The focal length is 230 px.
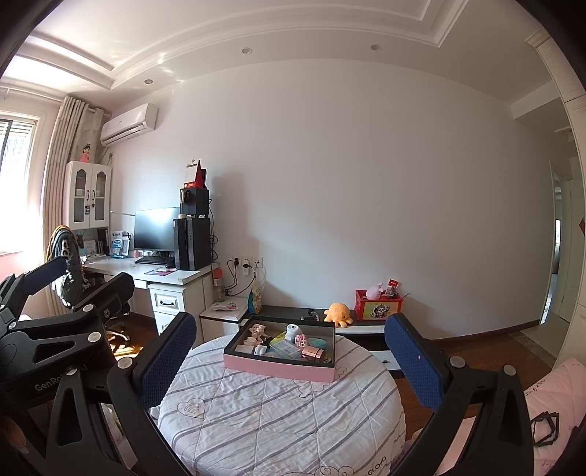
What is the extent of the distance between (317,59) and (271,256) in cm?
186.6

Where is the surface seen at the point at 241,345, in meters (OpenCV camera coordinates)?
(-0.137, 0.274, 0.604)

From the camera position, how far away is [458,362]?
64mm

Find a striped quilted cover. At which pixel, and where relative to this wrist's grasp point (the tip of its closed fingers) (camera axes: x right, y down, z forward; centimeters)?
(278, 421), offset (-2.0, 29.9, 22.1)

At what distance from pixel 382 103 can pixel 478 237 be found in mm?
1451

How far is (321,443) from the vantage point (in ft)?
0.948

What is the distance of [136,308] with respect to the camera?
81.24 inches

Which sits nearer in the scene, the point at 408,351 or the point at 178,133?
the point at 408,351

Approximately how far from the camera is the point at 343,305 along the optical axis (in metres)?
1.461

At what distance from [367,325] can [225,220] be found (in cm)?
133.9

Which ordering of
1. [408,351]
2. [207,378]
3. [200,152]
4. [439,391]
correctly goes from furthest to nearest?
[200,152], [207,378], [408,351], [439,391]

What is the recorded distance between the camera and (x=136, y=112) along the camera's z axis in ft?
5.243

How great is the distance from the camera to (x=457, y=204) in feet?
4.919

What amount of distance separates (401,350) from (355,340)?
142.5 centimetres

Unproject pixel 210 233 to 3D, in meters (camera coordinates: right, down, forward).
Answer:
(-0.614, -0.138, 1.692)

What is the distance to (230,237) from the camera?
177.1 centimetres

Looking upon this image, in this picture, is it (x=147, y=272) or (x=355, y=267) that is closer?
(x=147, y=272)

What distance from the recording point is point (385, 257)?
1633 mm
